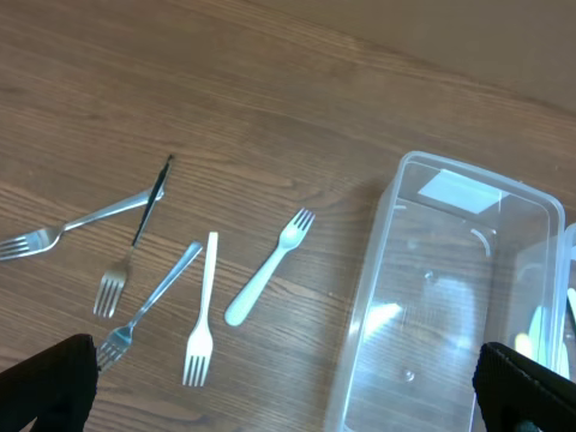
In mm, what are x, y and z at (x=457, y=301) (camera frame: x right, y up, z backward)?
(206, -104, -470)

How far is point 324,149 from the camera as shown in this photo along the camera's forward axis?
515mm

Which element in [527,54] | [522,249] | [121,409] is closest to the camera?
[121,409]

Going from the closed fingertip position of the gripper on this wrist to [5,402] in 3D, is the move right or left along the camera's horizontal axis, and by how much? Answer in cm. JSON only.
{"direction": "left", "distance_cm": 4.7}

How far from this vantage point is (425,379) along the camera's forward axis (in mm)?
438

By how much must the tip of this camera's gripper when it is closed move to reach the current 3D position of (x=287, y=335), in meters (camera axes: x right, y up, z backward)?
(0.000, -0.100, -0.342)

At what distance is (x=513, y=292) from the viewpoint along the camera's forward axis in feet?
1.576

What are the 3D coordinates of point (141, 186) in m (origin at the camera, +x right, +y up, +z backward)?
(-0.178, 0.036, -0.472)

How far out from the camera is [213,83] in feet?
1.731

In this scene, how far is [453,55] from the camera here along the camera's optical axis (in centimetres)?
55.6

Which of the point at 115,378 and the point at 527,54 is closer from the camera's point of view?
the point at 115,378

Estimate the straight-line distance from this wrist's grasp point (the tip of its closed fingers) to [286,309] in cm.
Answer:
35.8

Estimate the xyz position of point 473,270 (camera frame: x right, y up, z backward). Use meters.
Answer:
(0.232, -0.068, -0.485)

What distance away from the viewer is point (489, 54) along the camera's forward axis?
53.5 cm

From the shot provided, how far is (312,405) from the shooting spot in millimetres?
417

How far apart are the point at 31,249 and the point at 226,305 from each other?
22.6 centimetres

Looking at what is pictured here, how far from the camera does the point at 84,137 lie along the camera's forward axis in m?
0.483

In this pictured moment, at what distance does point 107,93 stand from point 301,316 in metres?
0.377

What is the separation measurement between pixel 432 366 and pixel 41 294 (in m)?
0.443

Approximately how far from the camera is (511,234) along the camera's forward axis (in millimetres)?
477

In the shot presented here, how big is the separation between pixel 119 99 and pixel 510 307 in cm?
56.0

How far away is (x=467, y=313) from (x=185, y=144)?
0.405 metres

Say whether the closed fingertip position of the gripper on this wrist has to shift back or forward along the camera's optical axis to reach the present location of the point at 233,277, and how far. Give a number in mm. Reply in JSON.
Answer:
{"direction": "forward", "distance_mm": 355}

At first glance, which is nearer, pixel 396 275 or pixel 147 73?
pixel 396 275

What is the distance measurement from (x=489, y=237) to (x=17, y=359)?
22.07 inches

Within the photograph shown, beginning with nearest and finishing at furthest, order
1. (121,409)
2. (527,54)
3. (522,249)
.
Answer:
1. (121,409)
2. (522,249)
3. (527,54)

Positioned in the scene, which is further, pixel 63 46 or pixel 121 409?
pixel 63 46
